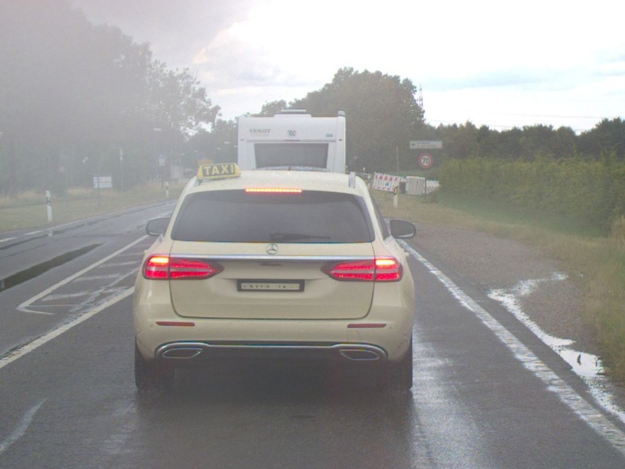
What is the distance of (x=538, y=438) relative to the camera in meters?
11.2

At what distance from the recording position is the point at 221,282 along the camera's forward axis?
12.5 metres

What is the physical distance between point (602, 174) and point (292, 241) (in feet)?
147

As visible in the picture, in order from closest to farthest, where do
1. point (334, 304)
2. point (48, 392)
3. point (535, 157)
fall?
point (334, 304), point (48, 392), point (535, 157)

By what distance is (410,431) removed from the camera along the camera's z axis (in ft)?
39.9

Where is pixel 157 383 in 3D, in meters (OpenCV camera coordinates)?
(-0.94, 0.90, 12.47)

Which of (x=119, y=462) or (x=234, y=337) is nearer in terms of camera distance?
(x=119, y=462)

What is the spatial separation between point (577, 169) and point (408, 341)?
49.3 m

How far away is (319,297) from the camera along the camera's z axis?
1251cm

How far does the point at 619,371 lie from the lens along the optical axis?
49.0 feet

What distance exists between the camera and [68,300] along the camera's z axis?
22.5 m

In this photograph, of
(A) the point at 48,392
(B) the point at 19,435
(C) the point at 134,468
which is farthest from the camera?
(A) the point at 48,392

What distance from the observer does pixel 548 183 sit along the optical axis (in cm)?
7010

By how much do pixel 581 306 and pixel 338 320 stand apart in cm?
942

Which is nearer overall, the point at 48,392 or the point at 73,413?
the point at 73,413

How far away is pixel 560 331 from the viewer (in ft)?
59.5

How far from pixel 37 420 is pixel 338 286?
1.99m

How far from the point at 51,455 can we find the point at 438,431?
2477mm

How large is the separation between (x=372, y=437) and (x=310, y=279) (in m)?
1.07

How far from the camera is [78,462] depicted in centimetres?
1036

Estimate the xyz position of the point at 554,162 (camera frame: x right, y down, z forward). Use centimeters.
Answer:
(803, -237, 6783)

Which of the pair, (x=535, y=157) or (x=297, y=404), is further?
(x=535, y=157)

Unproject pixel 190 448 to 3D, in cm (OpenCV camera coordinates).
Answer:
(-64, 111, 1072)
